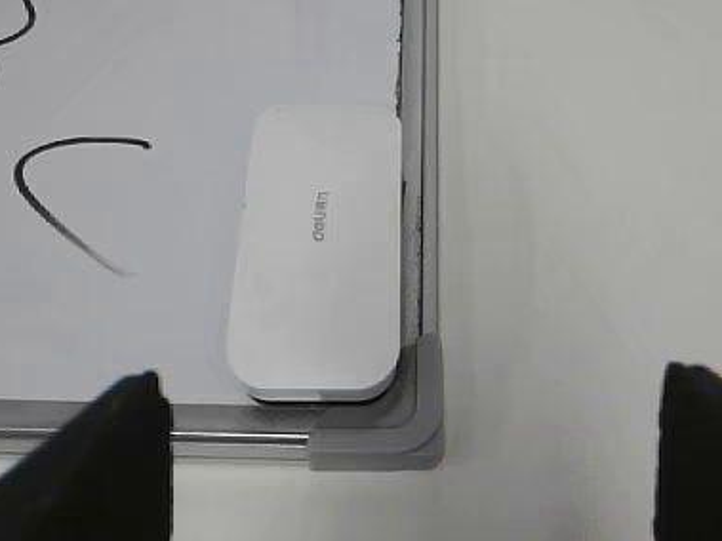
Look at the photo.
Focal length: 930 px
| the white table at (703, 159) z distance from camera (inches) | 15.8 |
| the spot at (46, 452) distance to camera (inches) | 3.9 |
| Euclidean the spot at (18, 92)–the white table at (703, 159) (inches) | 12.0 |
